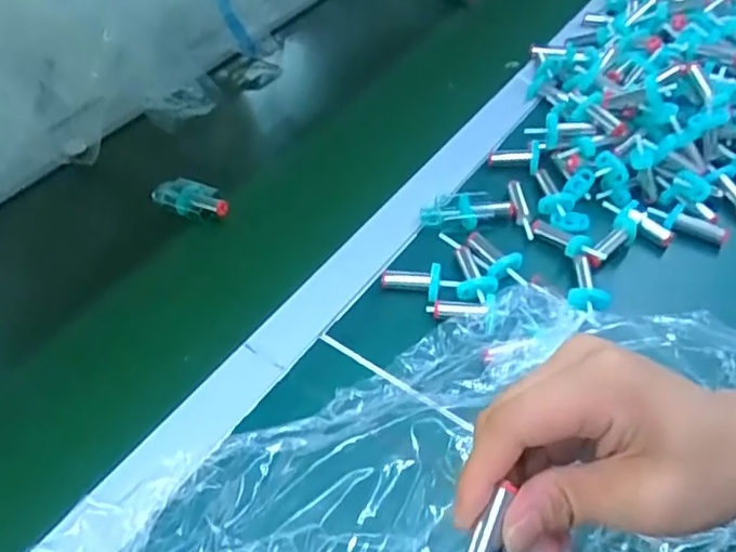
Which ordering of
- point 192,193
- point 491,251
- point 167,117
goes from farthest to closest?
point 167,117 > point 192,193 > point 491,251

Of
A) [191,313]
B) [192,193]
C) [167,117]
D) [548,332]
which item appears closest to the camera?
[548,332]

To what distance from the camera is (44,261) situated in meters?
0.829

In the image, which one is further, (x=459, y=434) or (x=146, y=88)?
(x=146, y=88)

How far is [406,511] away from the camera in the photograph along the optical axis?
0.359m

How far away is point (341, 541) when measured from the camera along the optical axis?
0.358 meters

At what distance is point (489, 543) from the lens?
0.793 feet

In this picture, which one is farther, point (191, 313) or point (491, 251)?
point (191, 313)

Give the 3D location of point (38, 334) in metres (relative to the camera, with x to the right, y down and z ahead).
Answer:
(-0.463, 0.083, 0.874)

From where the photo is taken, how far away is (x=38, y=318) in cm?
86.3

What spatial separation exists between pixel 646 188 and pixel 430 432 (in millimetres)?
317

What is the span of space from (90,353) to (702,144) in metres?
0.830

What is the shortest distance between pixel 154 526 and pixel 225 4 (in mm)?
582

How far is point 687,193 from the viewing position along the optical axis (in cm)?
51.6

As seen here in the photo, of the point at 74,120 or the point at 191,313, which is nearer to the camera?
the point at 74,120

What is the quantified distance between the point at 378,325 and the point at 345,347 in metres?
0.029

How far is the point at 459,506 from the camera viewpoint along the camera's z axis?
246mm

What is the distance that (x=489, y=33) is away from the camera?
854 millimetres

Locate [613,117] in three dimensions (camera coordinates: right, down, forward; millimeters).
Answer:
(213, -138, 542)

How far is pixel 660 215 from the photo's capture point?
1.679ft

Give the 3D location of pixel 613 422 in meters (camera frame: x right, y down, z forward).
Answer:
(0.089, 0.053, 0.225)

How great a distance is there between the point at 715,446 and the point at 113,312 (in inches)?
31.84

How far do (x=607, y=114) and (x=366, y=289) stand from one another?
0.873ft
